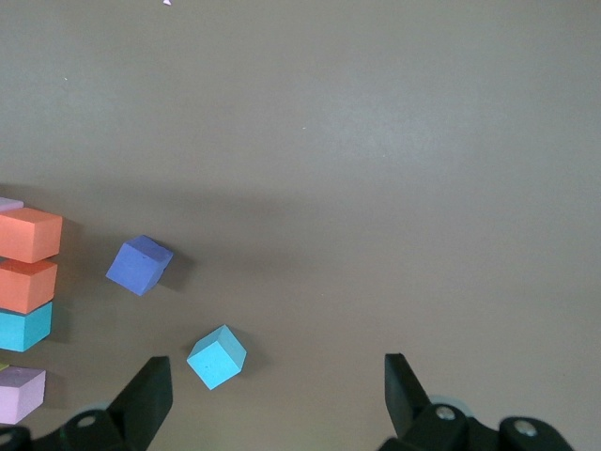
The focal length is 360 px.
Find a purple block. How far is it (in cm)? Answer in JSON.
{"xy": [22, 384], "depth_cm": 57.0}
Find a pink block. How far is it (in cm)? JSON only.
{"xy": [7, 204], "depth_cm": 53.4}
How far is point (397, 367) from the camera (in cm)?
13.4
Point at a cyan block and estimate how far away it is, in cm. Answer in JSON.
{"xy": [216, 359], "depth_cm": 54.3}
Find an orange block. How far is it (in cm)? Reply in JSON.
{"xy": [30, 232], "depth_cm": 50.9}
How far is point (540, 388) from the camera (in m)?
0.59
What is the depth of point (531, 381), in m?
0.59
